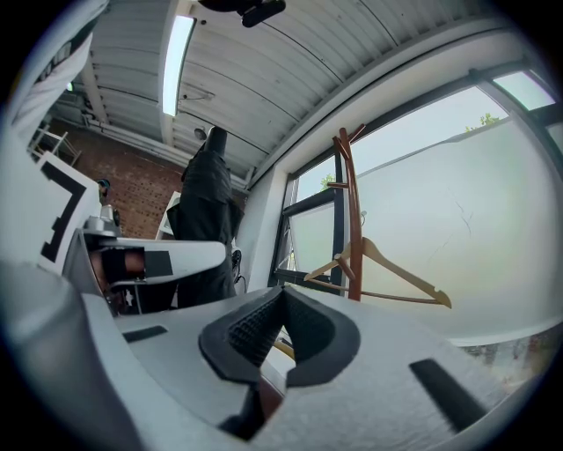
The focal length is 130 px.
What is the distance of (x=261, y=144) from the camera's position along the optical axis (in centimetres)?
192.6

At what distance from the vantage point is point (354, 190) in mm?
372

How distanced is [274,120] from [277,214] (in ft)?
4.237

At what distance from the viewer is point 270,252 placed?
167.2 centimetres

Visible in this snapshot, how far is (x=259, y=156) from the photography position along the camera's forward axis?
86.14 inches

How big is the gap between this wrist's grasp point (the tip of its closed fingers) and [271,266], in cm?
162.0

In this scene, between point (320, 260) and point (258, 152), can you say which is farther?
point (258, 152)

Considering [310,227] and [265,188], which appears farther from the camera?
[265,188]

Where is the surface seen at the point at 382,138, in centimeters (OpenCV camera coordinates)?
(96.4, -80.0, 97.0)

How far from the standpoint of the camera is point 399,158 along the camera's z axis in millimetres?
785

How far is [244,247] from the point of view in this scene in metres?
1.970

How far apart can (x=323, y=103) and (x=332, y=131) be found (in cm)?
32.9

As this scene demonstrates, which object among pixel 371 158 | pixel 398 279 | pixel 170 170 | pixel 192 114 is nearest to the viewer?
pixel 398 279

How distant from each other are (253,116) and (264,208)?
126.5cm

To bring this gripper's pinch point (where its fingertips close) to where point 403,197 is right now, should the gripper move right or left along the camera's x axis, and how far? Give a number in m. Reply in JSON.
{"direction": "right", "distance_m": 0.859}

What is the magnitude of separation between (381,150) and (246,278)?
200.0cm

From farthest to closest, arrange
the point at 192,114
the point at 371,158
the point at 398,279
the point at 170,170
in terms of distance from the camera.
1. the point at 170,170
2. the point at 192,114
3. the point at 371,158
4. the point at 398,279

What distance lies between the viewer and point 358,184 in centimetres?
108.3

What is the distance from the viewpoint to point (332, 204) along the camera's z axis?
1291 mm

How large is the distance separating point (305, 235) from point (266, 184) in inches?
39.59

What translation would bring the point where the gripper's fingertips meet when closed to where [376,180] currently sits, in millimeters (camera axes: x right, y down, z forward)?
(789, -400, 834)

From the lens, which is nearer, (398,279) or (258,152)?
(398,279)

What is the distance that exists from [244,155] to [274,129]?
2.608 feet

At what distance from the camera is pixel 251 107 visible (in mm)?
1354

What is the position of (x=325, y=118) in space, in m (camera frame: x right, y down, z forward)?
(0.479, -1.127, 1.192)

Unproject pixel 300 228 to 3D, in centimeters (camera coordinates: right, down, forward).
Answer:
(23.7, 8.6, 169.2)

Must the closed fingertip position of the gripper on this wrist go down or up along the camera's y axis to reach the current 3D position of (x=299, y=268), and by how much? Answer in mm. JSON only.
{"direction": "down", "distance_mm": 510}
